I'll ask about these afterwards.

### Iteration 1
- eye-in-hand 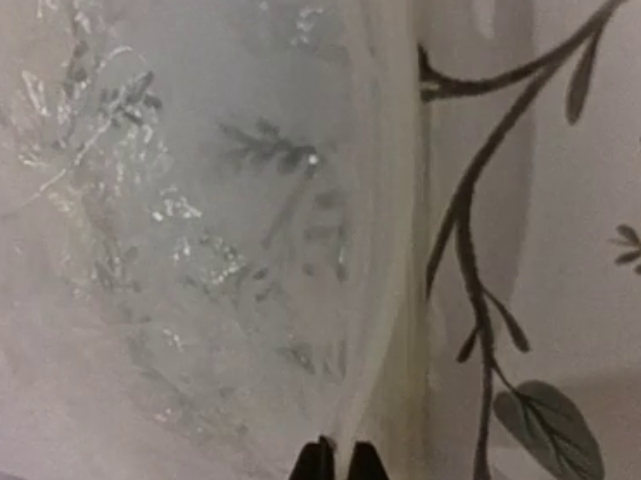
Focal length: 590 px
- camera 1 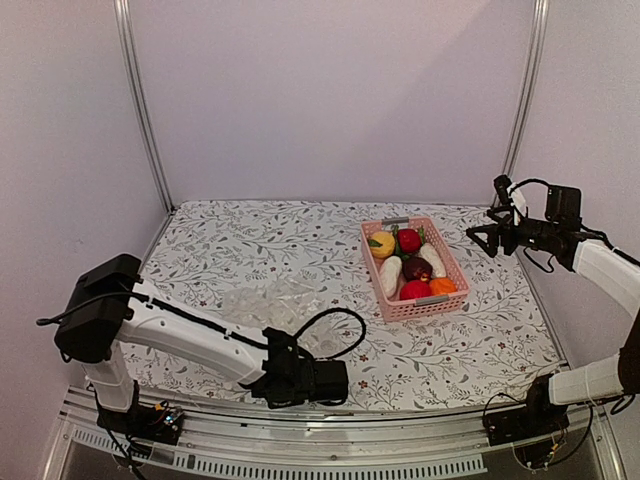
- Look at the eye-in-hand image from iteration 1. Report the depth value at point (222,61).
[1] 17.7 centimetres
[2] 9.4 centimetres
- 2

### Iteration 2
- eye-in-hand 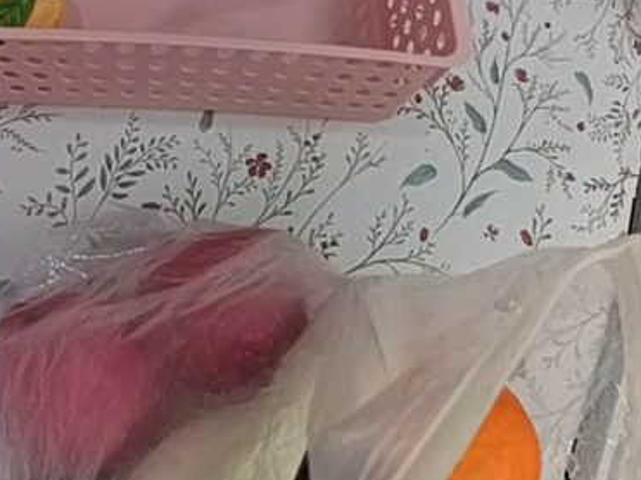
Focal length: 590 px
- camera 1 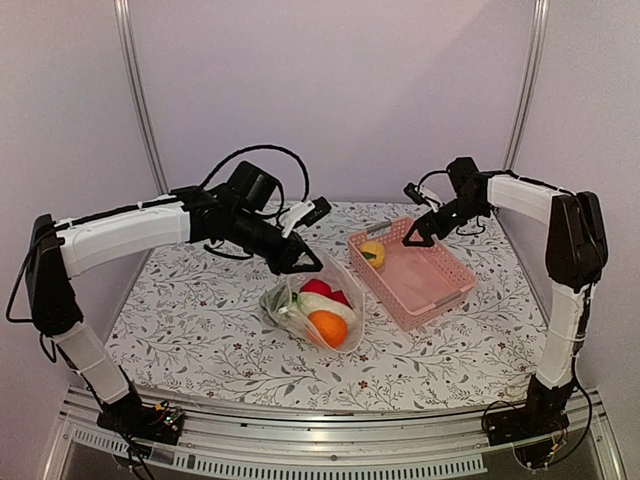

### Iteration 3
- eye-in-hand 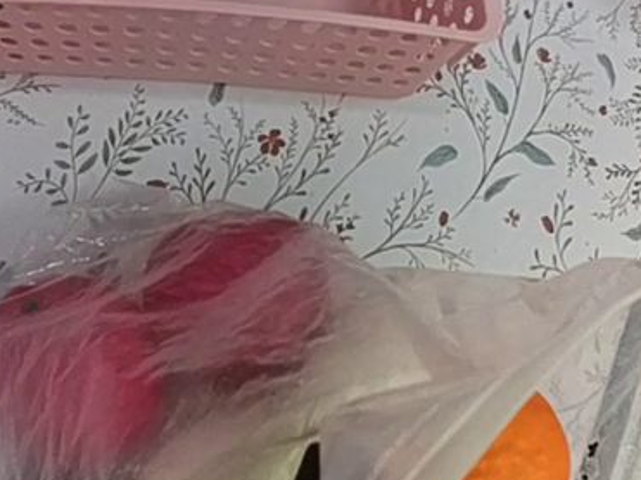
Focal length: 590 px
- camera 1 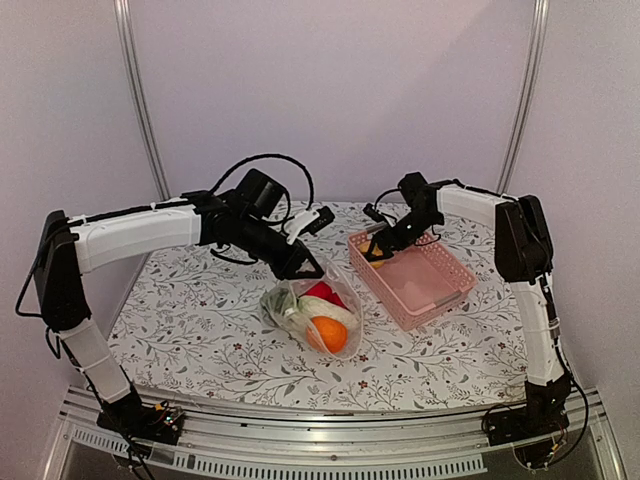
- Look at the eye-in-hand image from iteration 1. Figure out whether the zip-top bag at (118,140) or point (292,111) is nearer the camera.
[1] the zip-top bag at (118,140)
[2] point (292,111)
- 2
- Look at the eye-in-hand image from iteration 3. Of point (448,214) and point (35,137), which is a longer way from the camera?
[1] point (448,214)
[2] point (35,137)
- 1
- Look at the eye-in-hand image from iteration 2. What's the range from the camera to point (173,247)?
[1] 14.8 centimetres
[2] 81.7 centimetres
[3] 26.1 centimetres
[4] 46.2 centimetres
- 3
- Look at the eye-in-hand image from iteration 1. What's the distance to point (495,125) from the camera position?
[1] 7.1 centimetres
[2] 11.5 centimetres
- 1
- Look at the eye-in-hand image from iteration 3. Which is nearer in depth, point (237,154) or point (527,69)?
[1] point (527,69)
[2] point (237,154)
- 2
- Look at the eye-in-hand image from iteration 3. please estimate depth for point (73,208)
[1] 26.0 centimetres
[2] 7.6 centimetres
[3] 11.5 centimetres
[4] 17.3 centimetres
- 1
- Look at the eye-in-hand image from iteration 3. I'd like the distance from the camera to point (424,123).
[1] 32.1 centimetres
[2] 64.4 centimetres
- 1
